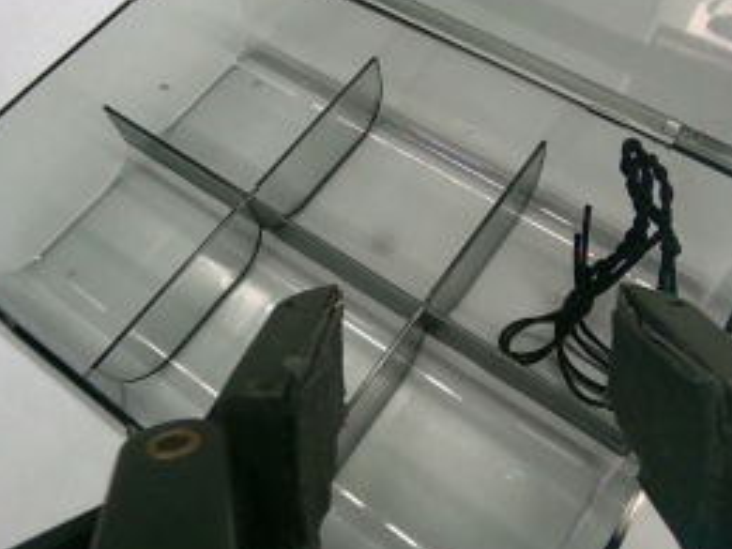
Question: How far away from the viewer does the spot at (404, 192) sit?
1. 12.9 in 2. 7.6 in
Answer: 2

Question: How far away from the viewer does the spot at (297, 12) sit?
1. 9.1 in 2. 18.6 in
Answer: 1

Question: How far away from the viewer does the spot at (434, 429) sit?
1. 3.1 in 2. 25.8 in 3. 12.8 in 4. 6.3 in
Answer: 4

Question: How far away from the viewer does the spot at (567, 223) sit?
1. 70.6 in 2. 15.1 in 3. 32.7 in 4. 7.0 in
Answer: 4

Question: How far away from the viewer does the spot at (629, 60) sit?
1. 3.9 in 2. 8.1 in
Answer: 2

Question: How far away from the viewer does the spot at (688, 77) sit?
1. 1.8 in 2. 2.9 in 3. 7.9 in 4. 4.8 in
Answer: 3

